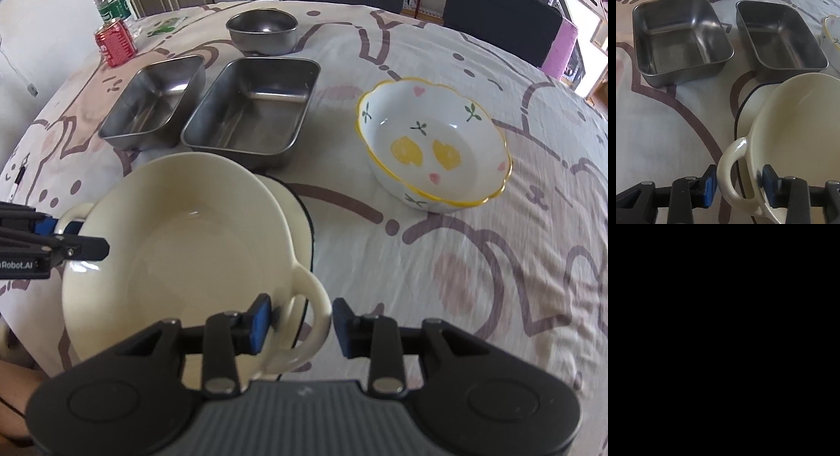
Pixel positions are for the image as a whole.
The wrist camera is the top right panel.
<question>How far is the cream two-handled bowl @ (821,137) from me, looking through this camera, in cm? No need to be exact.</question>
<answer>Close to 20 centimeters.</answer>
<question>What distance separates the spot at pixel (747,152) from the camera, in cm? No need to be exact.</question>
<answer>About 14 centimeters from the camera.</answer>
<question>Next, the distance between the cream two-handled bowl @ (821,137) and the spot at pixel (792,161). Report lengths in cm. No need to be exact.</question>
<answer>Around 5 centimeters.</answer>
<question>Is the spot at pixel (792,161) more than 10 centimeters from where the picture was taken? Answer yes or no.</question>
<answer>yes</answer>
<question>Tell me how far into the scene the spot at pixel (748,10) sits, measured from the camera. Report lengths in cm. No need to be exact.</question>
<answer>The camera is 28 centimeters from the spot at pixel (748,10).</answer>
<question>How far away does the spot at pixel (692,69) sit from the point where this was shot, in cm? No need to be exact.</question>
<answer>Somewhere near 21 centimeters.</answer>
